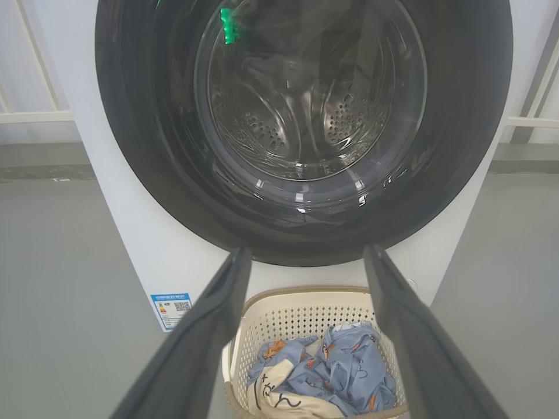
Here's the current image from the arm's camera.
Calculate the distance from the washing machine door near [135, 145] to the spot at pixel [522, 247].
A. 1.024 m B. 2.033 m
A
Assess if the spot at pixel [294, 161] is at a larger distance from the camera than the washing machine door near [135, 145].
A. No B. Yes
B
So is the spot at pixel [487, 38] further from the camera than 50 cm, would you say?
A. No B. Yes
A
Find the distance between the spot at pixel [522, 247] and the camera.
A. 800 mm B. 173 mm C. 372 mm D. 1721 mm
A
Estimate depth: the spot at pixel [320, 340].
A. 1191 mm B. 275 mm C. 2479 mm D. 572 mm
D
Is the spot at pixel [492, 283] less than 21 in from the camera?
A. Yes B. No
B
